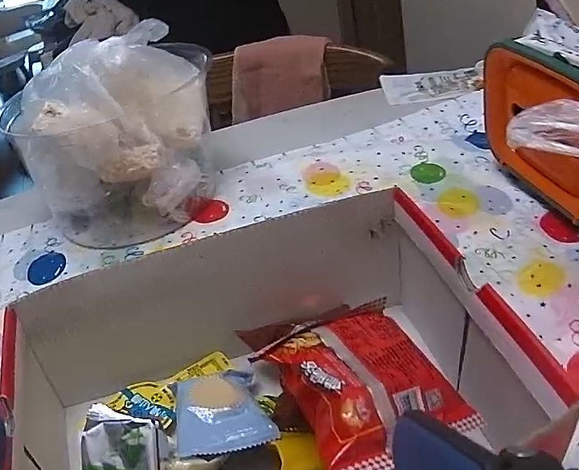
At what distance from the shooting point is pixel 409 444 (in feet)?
0.39

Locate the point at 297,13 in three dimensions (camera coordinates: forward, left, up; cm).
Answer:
(224.7, -5.1, 86.8)

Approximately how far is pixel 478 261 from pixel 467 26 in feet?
2.48

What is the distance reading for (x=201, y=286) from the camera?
0.40m

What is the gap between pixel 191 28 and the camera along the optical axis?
1.95 m

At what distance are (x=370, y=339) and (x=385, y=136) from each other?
0.41 m

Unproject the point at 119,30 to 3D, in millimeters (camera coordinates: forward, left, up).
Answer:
(1878, 551, 694)

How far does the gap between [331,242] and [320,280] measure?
0.103 feet

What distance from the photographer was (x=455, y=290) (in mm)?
347

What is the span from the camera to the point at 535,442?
0.780 feet

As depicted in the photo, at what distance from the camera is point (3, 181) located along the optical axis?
8.091 feet

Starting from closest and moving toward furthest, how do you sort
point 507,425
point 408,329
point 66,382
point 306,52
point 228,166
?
point 507,425 → point 66,382 → point 408,329 → point 228,166 → point 306,52

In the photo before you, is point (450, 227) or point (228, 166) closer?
point (450, 227)

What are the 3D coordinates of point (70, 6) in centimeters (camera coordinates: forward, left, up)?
(194.9, 76.0, 83.7)

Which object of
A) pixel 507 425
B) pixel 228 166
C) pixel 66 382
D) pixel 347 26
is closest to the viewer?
pixel 507 425

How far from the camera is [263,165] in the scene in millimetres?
687

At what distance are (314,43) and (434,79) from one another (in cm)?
21.1

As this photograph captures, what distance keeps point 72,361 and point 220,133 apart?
0.44 m

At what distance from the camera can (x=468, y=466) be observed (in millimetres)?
96

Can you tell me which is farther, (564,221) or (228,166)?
(228,166)

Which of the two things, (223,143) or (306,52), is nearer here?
(223,143)

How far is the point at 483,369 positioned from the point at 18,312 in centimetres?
29.8

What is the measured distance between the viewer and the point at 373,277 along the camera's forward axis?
445mm
